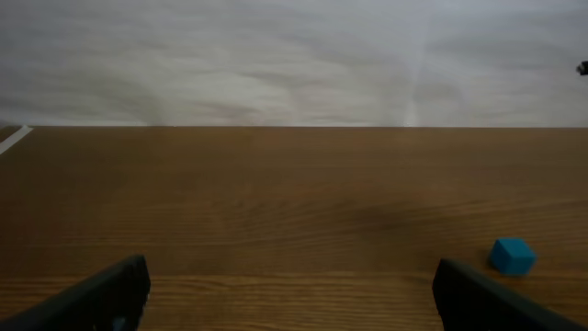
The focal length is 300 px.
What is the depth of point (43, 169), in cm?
47.7
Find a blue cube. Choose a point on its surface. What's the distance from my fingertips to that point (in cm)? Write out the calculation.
Where the fingertips would meet: pixel (288, 276), depth ≈ 9.6 cm
Blue cube: pixel (513, 257), depth ≈ 29.7 cm
Forward = object depth - fingertip depth = 29.7 - 9.6 = 20.1 cm
Right of the fingertips ≈ 22.7 cm
Down from the fingertips ≈ 5.7 cm
Distance = √(forward² + right² + down²) = √(20.1² + 22.7² + 5.7²) = 30.9 cm
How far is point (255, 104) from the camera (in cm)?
61.5
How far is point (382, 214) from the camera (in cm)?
39.3
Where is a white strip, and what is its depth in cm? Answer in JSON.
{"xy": [25, 128], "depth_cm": 61.8}
